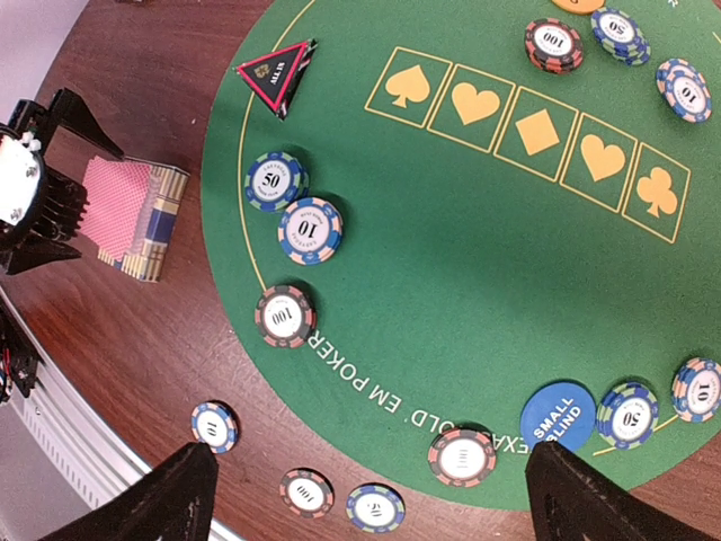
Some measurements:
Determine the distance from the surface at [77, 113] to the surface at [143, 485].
Around 259 millimetres.

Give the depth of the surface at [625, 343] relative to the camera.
Roughly 194 millimetres from the viewpoint.

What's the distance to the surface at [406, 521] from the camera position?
It's roughly 219 millimetres from the lens.

